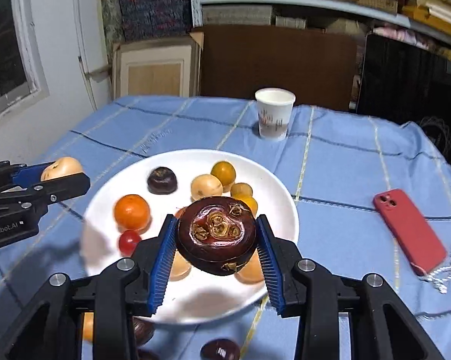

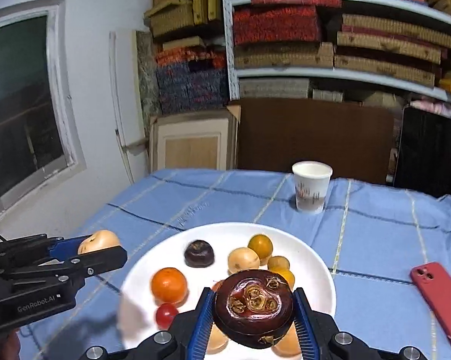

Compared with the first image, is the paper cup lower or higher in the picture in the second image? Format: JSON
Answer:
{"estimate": "lower"}
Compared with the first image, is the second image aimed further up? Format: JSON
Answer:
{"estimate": "yes"}
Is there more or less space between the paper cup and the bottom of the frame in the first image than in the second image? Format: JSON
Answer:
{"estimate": "more"}
